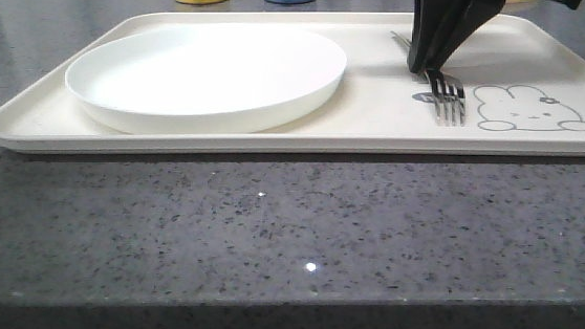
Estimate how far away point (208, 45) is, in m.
0.43
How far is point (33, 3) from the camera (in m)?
0.78
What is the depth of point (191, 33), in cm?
42.8
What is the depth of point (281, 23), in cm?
50.7
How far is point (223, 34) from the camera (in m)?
0.43
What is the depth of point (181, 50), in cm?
42.3
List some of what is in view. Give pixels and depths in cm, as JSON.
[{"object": "white round plate", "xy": [121, 75], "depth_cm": 38.1}]
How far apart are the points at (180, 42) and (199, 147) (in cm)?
18.3
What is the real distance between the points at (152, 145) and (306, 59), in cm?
17.2
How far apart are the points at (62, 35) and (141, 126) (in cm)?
62.9
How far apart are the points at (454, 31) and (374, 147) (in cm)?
12.3
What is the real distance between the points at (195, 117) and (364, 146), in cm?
8.9
